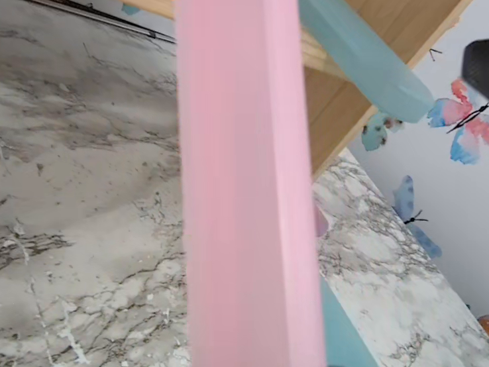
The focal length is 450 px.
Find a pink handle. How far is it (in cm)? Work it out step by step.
Location: (258, 348)
Edges: (180, 121), (306, 115)
Size in pixels = sqrt((306 - 180)^2 + (121 - 115)^2) = 126 px
Real size: about 2.0 cm
Depth = focal length * real size / size in pixels = 450 * 2.0 / 126 = 7.1 cm
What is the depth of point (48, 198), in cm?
36.0
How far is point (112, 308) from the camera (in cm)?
32.7
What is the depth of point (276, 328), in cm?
6.7
